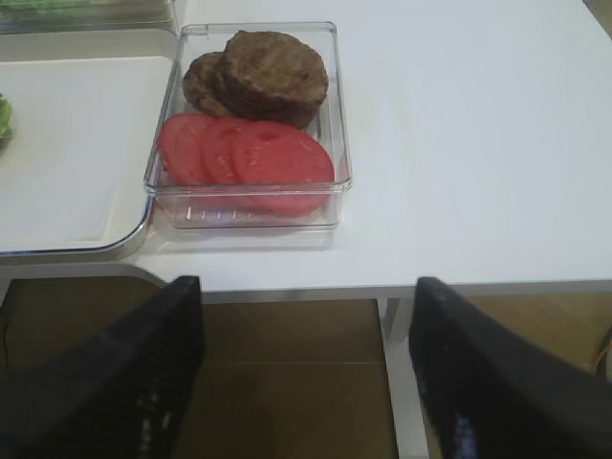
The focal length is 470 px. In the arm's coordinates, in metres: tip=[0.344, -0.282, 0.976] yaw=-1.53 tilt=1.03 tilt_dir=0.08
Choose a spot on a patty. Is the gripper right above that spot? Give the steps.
Patty: at (198, 91)
Spot straight below the gripper: (326, 443)
Error right in the picture ≈ -0.093 m
Error up in the picture ≈ 0.246 m
Picture right, in the arm's axes = (cos(yaw), sin(yaw)) = (cos(-1.53), sin(-1.53)) = (0.041, -0.999)
Picture up, in the arm's axes = (-sin(yaw), cos(yaw)) = (0.999, 0.041)
Move = error right × picture right + error up × picture up = -0.093 × (0.041, -0.999) + 0.246 × (0.999, 0.041) = (0.242, 0.103) m
Target = tip + move = (0.344, -0.282) + (0.242, 0.103) = (0.586, -0.179) m
Length of the move = √(0.242² + 0.103²) = 0.263 m
Lined up (within 0.02 m)? 0.263 ≥ 0.02, so no
